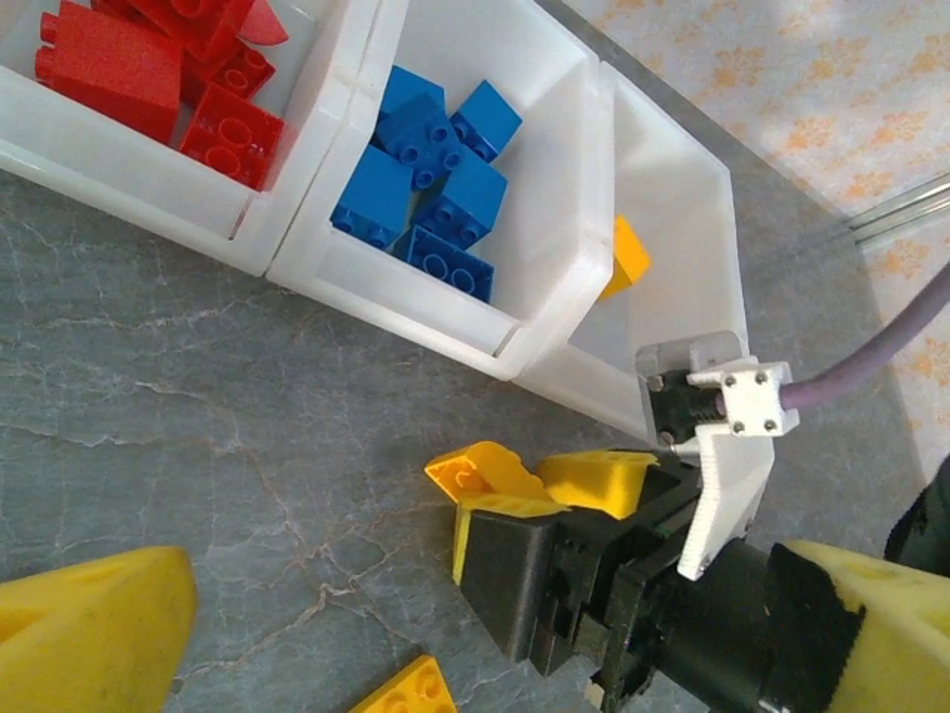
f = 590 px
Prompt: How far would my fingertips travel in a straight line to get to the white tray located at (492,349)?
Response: 176 mm.

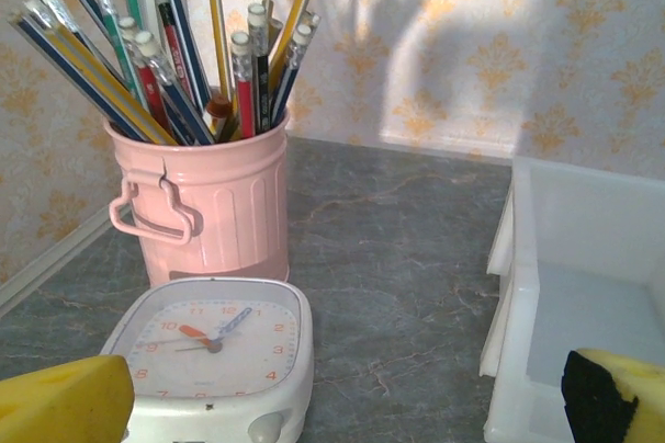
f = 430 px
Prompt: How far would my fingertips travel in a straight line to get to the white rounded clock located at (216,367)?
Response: 118 mm.

